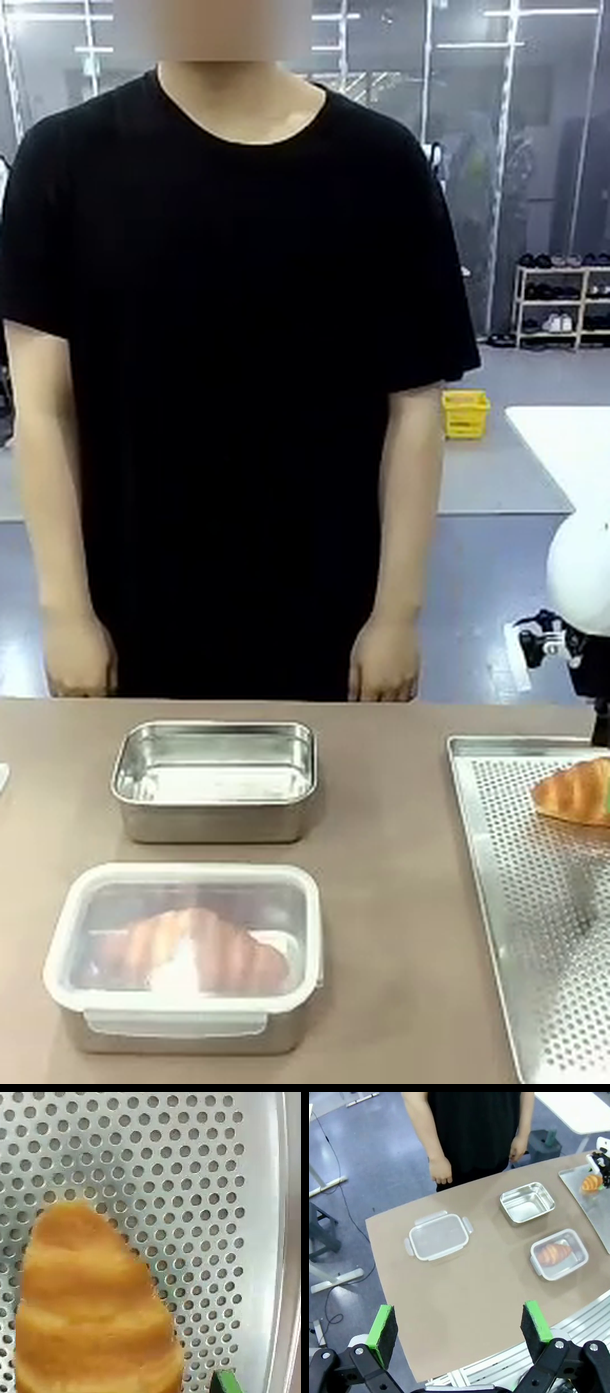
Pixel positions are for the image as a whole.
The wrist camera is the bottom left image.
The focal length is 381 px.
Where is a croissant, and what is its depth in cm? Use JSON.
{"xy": [95, 1347], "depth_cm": 12.6}
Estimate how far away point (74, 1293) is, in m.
0.13
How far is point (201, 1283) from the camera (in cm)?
16.7
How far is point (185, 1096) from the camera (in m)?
0.14
